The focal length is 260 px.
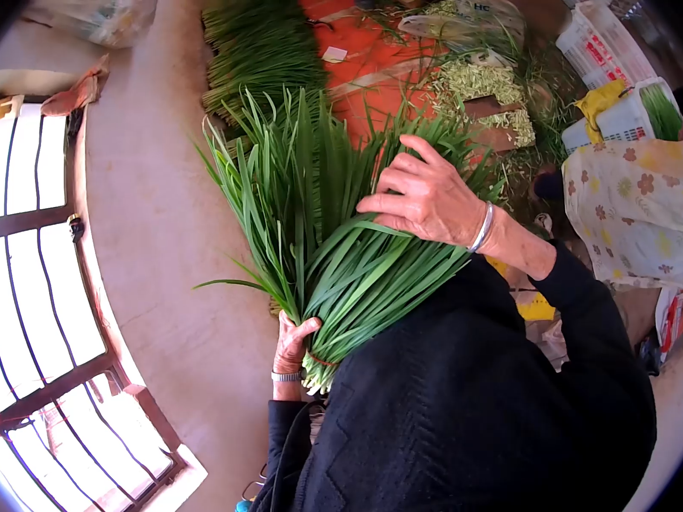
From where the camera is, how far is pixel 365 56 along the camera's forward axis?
1.12m

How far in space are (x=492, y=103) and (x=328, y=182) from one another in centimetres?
108.5

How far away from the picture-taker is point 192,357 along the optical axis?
72.1 cm

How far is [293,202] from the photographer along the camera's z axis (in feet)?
0.91

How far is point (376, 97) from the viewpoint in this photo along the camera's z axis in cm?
108.1

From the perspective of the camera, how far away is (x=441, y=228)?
25.0 centimetres

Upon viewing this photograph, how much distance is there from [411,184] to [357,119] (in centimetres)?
108.6

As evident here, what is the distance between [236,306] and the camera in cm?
103.3

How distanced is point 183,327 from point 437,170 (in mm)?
840

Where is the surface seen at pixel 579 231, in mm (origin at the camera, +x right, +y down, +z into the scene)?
(1016, -110, 760)

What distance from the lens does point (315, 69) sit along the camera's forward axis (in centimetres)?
112.9

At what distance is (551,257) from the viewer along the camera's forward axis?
233 millimetres

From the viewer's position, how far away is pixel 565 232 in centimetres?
100.5

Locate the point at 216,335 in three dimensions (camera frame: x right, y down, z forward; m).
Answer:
(-0.470, 0.300, 0.873)

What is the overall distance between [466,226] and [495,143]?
39.06 inches

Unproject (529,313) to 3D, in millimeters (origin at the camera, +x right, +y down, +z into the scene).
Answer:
(857, 260, 944)

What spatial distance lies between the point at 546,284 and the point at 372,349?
23.3 cm
